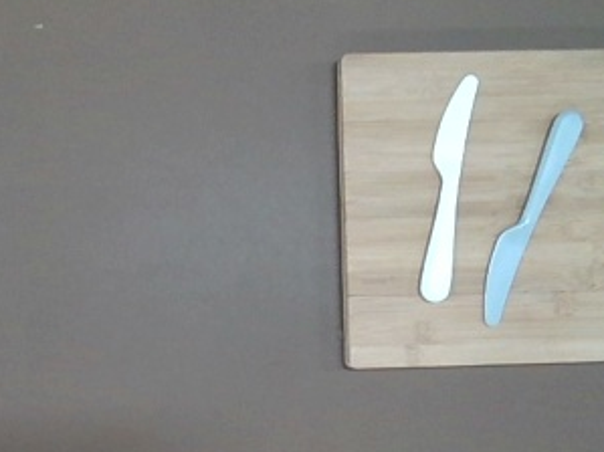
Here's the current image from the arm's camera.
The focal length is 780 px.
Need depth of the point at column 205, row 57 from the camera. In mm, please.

615 mm.

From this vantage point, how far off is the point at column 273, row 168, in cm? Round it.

61 cm.

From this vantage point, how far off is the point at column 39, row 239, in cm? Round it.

58 cm.

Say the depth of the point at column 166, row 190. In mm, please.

599 mm.

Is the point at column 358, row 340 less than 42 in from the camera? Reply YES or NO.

YES.

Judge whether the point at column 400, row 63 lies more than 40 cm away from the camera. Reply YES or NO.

YES.

